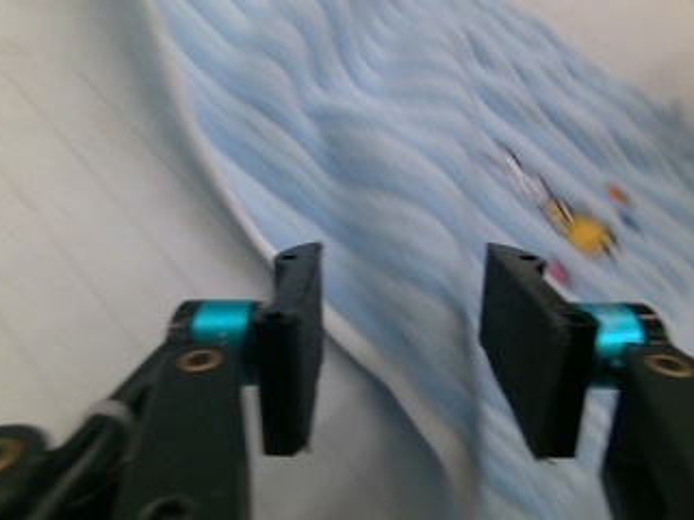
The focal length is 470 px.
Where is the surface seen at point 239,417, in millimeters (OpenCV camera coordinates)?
(-13, 19, 58)

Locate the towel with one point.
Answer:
(419, 139)

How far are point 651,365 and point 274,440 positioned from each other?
60mm

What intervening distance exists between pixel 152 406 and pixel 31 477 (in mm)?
14

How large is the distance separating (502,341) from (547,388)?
2.1 centimetres

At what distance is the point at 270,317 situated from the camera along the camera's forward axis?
0.076 m

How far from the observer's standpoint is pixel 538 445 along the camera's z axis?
0.253 ft

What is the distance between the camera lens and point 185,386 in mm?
63

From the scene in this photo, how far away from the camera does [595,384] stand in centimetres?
7.5

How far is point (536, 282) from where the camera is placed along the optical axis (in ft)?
0.287

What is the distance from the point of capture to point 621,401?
0.068 metres

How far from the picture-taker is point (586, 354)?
72 millimetres

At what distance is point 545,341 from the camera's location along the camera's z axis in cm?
7.7

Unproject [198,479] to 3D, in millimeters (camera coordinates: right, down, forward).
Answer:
(-15, 23, 49)

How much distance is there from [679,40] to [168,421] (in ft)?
1.524
